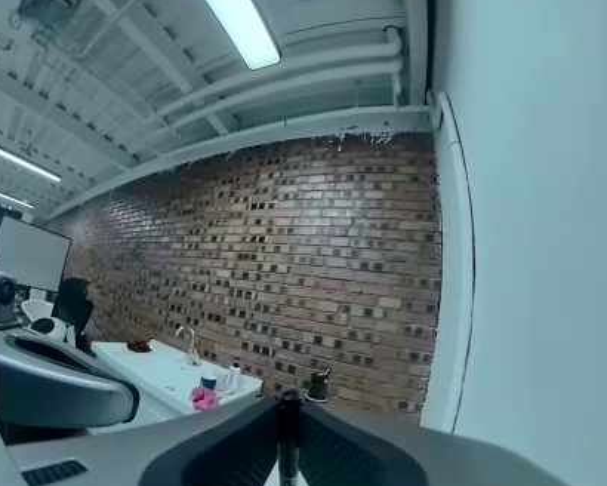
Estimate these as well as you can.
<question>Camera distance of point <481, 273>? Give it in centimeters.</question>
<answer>It's about 56.9 centimeters away.</answer>
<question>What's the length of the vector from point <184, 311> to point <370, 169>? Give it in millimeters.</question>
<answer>About 1558 millimeters.</answer>
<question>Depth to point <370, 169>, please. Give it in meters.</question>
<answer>Approximately 1.356 meters.</answer>
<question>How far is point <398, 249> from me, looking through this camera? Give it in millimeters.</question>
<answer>1123 millimeters.</answer>
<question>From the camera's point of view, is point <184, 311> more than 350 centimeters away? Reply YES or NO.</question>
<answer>NO</answer>
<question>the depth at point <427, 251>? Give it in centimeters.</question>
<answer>Point <427, 251> sits about 107.6 centimeters away.</answer>
